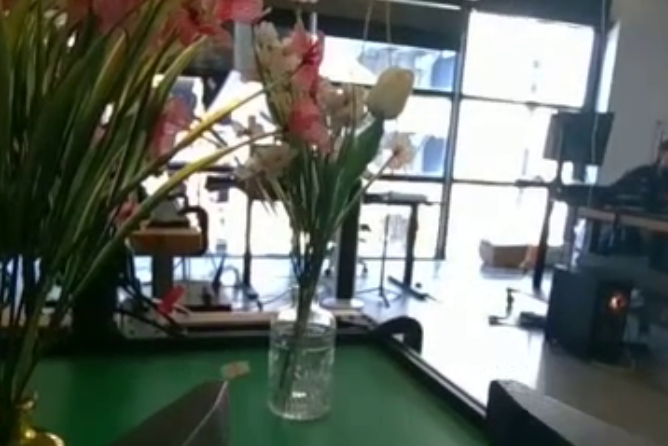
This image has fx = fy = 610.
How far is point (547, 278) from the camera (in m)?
4.740
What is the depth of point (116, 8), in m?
0.260
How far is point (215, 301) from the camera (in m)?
2.423
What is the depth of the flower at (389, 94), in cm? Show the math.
Physical size: about 4.3 cm
Opposite edges: (378, 118), (402, 70)
Size in the image = sqrt((402 - 378)^2 + (118 - 70)^2) = 54 px
Depth = focal length * physical size / size in the image = 610 * 4.3 / 54 = 48.6 cm
